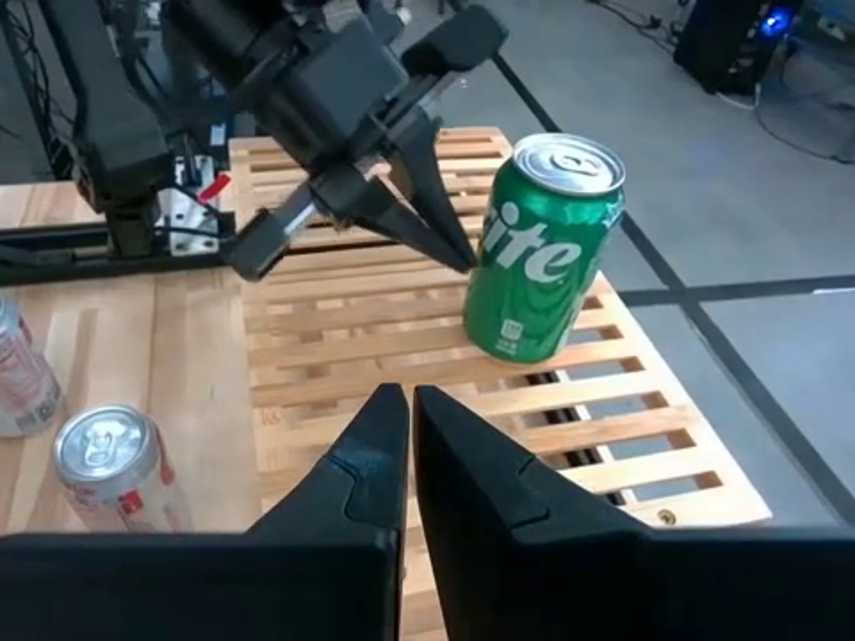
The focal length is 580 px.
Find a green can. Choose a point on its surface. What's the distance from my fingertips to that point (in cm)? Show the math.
Where the fingertips would meet: at (422, 414), depth ≈ 10.9 cm
Green can: at (556, 203), depth ≈ 26.8 cm
Forward = object depth − fingertip depth = 26.8 − 10.9 = 15.9 cm
Right of the fingertips ≈ 7.8 cm
Down from the fingertips ≈ -7.0 cm
Total distance = √(forward² + right² + down²) = √(15.9² + 7.8² + (-7.0)²) = 19.0 cm
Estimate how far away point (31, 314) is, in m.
0.575
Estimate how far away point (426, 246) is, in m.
0.310
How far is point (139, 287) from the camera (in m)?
0.611
